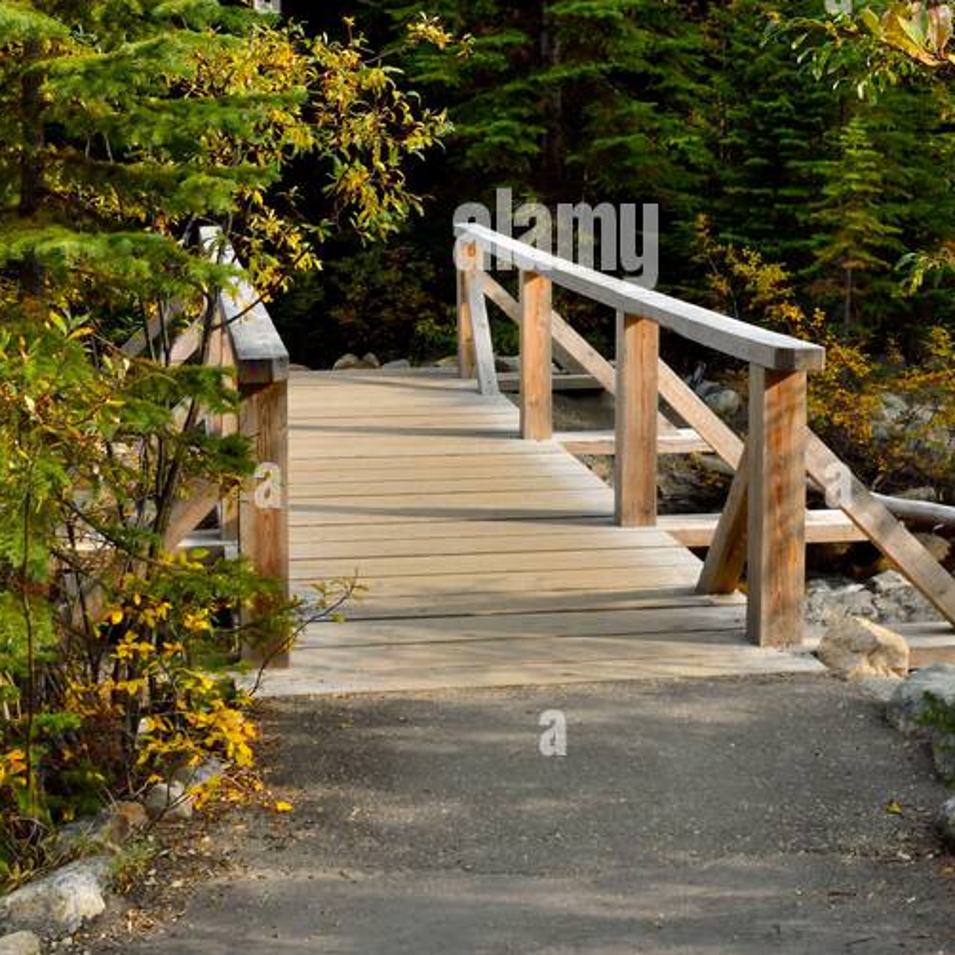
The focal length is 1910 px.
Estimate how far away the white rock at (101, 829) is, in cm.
544.5
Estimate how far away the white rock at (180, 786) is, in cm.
570.7
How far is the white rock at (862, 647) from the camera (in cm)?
702.3
